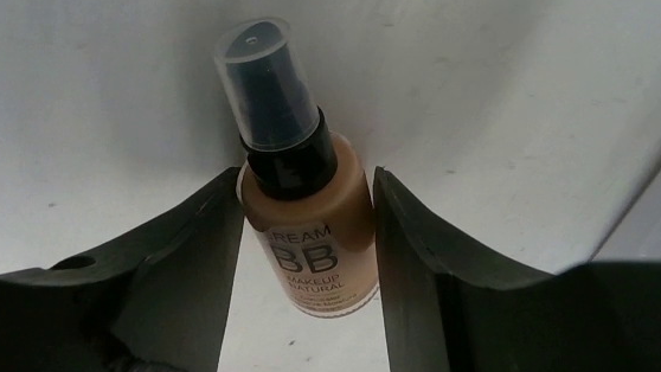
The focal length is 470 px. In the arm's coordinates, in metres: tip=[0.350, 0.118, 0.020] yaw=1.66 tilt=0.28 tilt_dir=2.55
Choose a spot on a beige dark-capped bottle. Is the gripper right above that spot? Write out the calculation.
Beige dark-capped bottle: at (305, 201)
Spot straight below the gripper: (308, 177)
Offset right in the picture: about -0.005 m
Offset up in the picture: about 0.016 m, after correcting for the viewing angle (in raw pixels, the point is below the landing spot)
Picture right, in the arm's axes = (cos(yaw), sin(yaw)) = (cos(1.66), sin(1.66)) = (-0.089, 0.996)
Picture up, in the arm's axes = (-sin(yaw), cos(yaw)) = (-0.996, -0.089)
Move = offset right * picture right + offset up * picture up = -0.005 * (-0.089, 0.996) + 0.016 * (-0.996, -0.089) = (-0.015, -0.006) m
Target = tip + move = (0.350, 0.118) + (-0.015, -0.006) = (0.335, 0.112) m
Length of the move = sqrt((-0.015)^2 + (-0.006)^2) = 0.016 m
Lined up (within 0.02 m)? 0.016 < 0.02, so yes
